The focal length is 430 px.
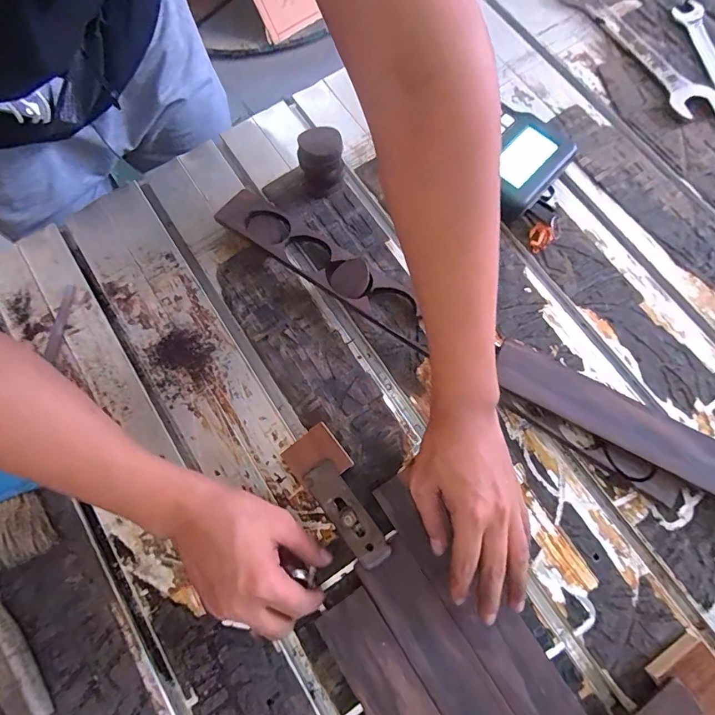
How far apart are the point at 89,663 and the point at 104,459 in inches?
7.56

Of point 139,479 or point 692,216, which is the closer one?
point 139,479

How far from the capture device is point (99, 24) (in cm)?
44.1

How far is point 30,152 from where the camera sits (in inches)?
19.90

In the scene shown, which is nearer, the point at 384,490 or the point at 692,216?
the point at 384,490

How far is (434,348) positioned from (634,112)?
1.407ft

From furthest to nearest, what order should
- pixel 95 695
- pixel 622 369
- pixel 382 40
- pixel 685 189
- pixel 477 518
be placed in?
pixel 685 189 → pixel 622 369 → pixel 95 695 → pixel 477 518 → pixel 382 40

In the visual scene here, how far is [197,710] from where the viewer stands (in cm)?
35.2

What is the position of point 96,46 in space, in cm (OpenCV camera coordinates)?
(-27.3, -32.6, 45.1)

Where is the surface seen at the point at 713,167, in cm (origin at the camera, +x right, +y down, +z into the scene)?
(40.5, -21.6, 48.8)

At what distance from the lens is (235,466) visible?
0.408m

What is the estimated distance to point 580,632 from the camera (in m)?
0.366

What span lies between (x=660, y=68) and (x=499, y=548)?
1.944 feet

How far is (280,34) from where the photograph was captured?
4.753ft

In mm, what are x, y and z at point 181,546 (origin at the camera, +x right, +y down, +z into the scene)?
(-134, 144, 327)

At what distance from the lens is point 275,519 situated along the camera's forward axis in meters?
0.348

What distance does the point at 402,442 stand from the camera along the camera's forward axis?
1.346ft

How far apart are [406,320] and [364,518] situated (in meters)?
0.195

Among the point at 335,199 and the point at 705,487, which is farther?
the point at 335,199

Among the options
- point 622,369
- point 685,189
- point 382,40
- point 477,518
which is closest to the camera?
point 382,40

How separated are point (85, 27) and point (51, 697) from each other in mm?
622

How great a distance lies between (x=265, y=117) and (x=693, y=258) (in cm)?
50.6

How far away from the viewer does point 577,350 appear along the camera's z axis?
1.419 ft
